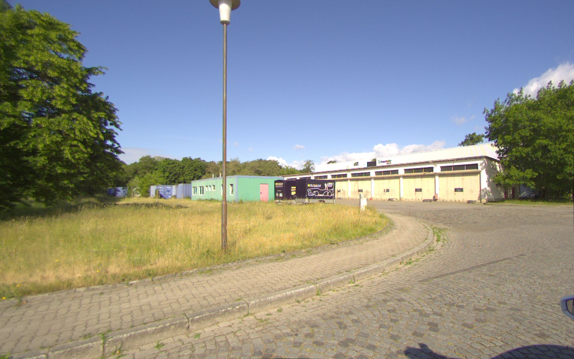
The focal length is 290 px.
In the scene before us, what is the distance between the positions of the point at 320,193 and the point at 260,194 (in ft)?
30.8

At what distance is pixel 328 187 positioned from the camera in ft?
83.6

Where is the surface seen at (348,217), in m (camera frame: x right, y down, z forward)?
(2.12, 1.25, 10.51)

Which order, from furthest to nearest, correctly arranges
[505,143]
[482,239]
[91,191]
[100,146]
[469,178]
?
[91,191] > [469,178] > [505,143] > [100,146] > [482,239]

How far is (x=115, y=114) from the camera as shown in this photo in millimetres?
15689

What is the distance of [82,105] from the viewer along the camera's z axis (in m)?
15.2

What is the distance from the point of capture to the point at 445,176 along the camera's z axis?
134 ft

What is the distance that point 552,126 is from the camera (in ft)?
98.8

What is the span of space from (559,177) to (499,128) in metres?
8.49

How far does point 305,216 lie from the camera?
1076 centimetres

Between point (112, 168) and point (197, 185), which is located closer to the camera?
point (112, 168)

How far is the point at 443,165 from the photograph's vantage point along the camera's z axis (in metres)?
43.0

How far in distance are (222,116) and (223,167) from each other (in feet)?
3.36

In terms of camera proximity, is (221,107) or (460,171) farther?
(460,171)

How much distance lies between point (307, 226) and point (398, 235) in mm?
2872

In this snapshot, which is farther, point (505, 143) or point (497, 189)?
point (497, 189)

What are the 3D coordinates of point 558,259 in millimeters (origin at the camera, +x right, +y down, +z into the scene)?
(5812, 1612, 6356)

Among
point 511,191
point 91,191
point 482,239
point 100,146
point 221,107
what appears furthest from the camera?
point 91,191

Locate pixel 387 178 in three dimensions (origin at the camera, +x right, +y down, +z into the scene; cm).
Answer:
(1645, -49, 4930)

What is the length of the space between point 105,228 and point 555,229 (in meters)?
15.8

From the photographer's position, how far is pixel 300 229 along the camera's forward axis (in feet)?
26.0

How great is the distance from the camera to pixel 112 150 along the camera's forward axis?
15.8m

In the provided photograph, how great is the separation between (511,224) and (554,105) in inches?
1228
